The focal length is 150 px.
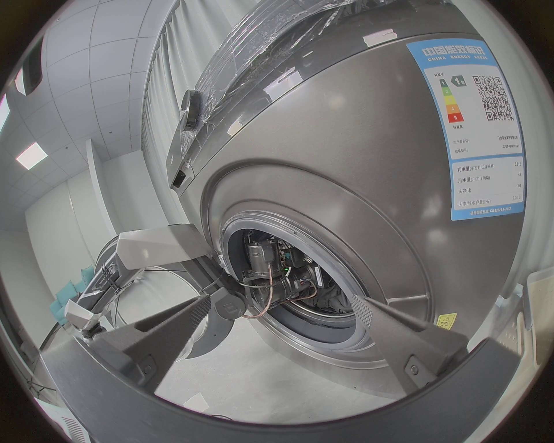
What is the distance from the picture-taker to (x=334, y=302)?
31.2 centimetres

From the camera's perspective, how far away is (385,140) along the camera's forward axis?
70 mm

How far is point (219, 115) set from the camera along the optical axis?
135mm

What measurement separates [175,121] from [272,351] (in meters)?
1.777

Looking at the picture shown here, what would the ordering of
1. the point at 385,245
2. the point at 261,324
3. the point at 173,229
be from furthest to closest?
the point at 261,324, the point at 173,229, the point at 385,245

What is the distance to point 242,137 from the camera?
0.136 meters

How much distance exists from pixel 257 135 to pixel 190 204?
28.2 cm

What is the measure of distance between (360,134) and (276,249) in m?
0.211

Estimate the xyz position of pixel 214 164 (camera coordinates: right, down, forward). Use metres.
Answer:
(-0.084, -0.076, 0.186)

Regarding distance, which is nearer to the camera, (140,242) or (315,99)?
(315,99)

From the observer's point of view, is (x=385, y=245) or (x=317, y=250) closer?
(x=385, y=245)

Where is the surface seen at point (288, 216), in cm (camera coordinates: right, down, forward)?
(1.3, -0.4, 16.1)

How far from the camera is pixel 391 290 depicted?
11.4 centimetres

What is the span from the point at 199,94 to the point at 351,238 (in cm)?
24.7

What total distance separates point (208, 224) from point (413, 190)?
0.350m

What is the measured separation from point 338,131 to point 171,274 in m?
0.432

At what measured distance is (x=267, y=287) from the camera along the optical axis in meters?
0.253

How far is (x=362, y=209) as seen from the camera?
102 mm

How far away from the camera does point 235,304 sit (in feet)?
0.769

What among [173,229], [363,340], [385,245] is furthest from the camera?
[173,229]

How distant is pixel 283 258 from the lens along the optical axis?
260 mm

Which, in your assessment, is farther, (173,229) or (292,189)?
(173,229)

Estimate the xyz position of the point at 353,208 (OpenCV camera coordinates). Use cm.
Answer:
(5.9, -1.0, 10.7)
